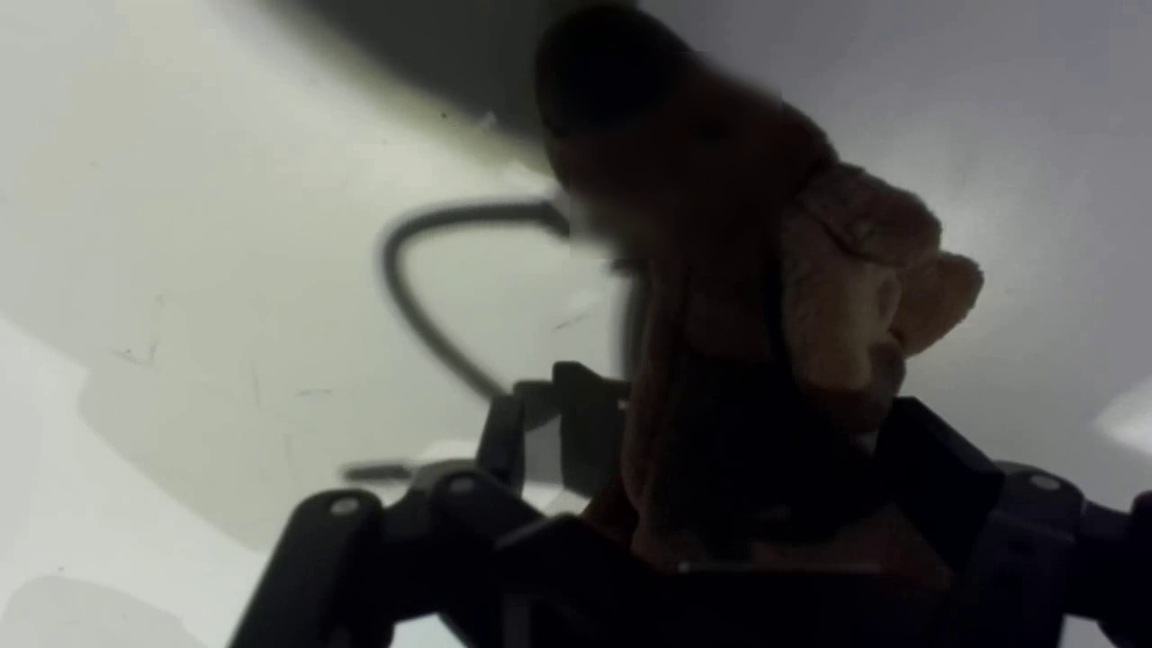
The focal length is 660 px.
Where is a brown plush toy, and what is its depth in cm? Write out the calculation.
Pixel: (810, 289)
Edges: (737, 558), (763, 94)
Size in pixels = sqrt((763 - 737)^2 + (558 - 94)^2) = 465 px
Real size ≈ 9.8 cm
Distance from the camera = focal length * real size / size in pixels = 660 * 9.8 / 465 = 13.9 cm
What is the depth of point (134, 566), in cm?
23.1
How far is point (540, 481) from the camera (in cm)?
21.3
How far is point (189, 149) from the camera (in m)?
0.186
